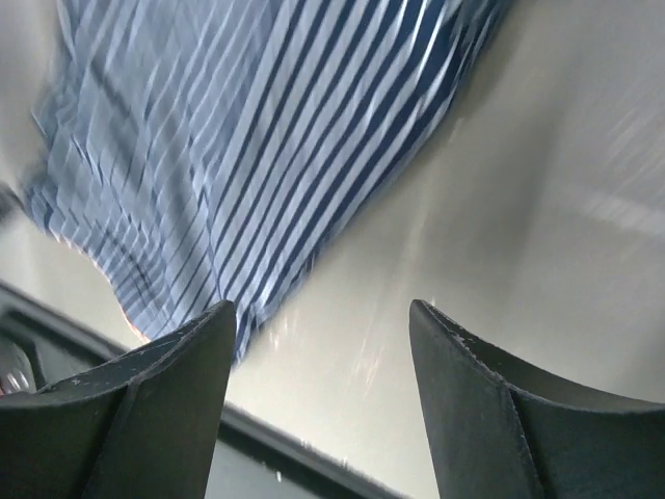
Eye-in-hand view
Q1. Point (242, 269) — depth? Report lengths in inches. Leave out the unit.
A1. 7.9

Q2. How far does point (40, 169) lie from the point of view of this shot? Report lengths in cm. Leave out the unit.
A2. 24.1

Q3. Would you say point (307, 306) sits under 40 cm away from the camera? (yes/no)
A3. Yes.

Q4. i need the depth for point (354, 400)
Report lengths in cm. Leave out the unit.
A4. 21.0

